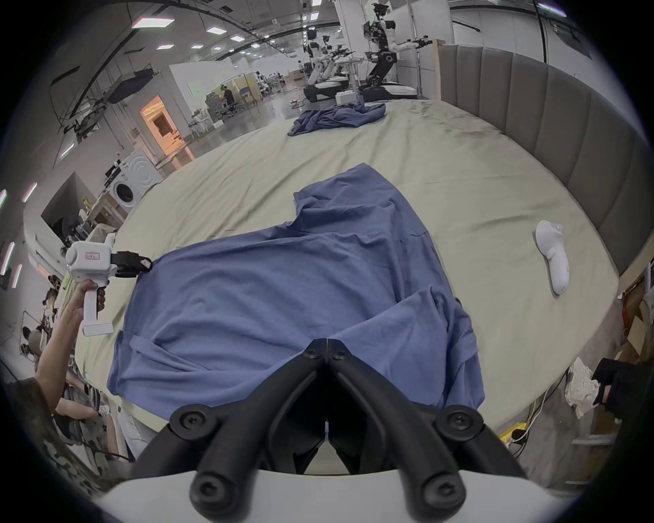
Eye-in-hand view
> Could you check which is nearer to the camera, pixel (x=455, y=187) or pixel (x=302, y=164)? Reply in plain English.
Pixel (x=455, y=187) is in front.
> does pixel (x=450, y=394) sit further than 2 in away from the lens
Yep.
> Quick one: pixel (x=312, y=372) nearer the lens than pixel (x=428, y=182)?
Yep.
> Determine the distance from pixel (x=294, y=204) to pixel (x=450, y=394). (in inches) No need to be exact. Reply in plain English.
Close to 14 in.
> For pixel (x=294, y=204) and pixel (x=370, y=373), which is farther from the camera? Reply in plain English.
It would be pixel (x=294, y=204).
